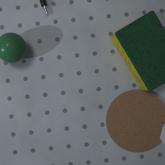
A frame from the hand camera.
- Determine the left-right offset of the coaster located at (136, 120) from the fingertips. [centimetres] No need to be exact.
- right: 11 centimetres
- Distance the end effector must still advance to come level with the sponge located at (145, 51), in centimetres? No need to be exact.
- around 19 centimetres
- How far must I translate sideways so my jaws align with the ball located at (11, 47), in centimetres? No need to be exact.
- left: 7 centimetres
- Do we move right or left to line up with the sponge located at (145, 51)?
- right
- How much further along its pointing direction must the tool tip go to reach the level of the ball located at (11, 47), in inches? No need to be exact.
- around 7 inches
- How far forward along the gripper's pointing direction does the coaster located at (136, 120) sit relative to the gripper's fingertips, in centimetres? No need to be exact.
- around 17 centimetres
